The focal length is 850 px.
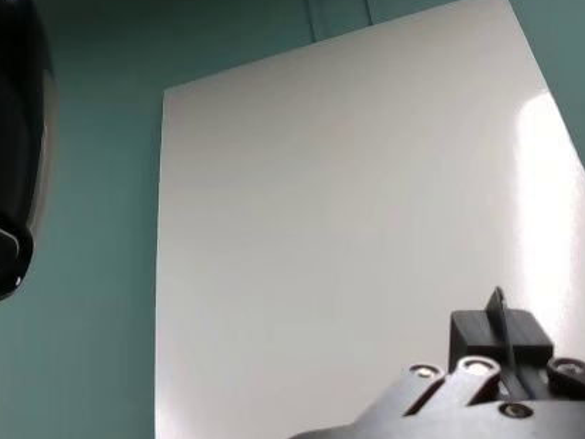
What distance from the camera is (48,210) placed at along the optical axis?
2056mm

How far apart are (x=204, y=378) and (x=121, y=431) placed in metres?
0.320

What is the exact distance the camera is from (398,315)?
149.3cm

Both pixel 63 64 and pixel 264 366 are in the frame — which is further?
pixel 63 64

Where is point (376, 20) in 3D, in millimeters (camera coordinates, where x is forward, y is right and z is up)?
(2030, 199, 473)

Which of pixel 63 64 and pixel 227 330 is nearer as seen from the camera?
pixel 227 330

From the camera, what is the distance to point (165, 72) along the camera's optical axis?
6.994 feet

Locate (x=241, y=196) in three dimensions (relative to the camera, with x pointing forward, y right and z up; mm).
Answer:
(1772, -106, 48)

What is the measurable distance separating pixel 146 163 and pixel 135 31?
1.345 feet

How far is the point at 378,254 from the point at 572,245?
33.5cm

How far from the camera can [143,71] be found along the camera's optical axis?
7.066ft

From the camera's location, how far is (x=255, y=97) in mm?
1942

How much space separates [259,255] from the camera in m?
1.662

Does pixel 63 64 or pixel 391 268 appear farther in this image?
pixel 63 64

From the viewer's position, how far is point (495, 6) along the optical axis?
189.8 centimetres

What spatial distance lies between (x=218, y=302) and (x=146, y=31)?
89.9 cm

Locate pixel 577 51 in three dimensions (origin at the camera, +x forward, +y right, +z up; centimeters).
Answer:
(185.0, 60.9, 36.0)

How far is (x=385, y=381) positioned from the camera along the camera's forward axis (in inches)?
56.16

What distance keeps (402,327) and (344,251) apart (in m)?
0.202

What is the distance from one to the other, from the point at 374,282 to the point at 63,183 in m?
0.905

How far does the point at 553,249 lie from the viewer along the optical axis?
149.0 cm
